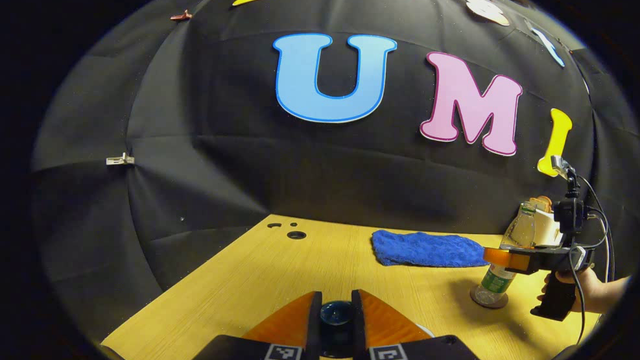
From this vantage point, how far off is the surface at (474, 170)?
497 millimetres, roughly.
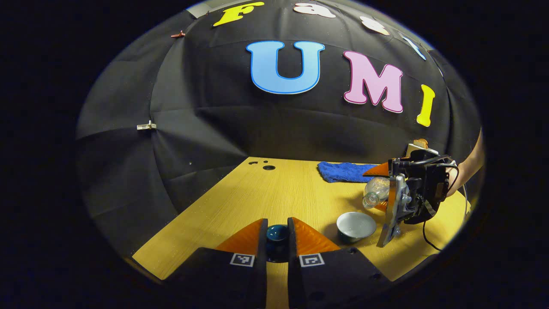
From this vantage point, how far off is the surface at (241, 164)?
637 millimetres, roughly.
